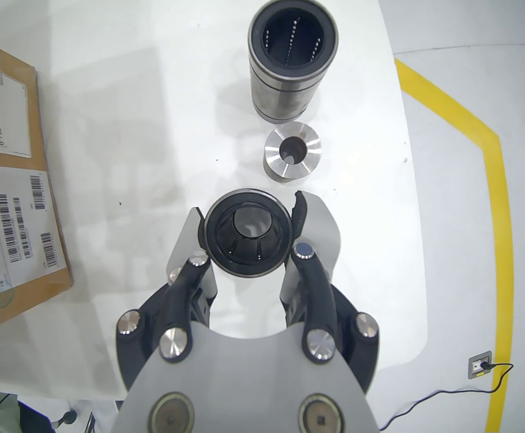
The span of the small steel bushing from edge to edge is 3.8 centimeters.
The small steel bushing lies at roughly 13.5 centimeters from the camera.
